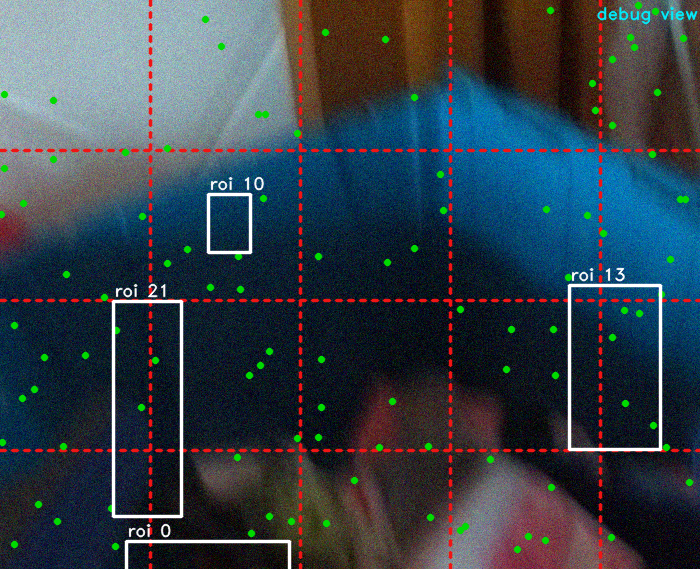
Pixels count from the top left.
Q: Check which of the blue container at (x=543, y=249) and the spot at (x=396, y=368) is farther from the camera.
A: The spot at (x=396, y=368).
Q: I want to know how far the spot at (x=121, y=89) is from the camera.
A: Approximately 65.4 cm.
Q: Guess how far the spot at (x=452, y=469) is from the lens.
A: Approximately 46.6 cm.
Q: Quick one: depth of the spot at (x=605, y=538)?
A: Approximately 32.1 cm.
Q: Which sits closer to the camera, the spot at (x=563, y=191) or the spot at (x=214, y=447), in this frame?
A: The spot at (x=563, y=191).
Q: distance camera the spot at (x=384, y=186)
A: Approximately 51.9 cm.
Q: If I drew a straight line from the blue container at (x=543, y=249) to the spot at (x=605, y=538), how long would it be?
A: Approximately 22.0 cm.
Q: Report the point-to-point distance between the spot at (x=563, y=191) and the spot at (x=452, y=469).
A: Approximately 21.2 cm.
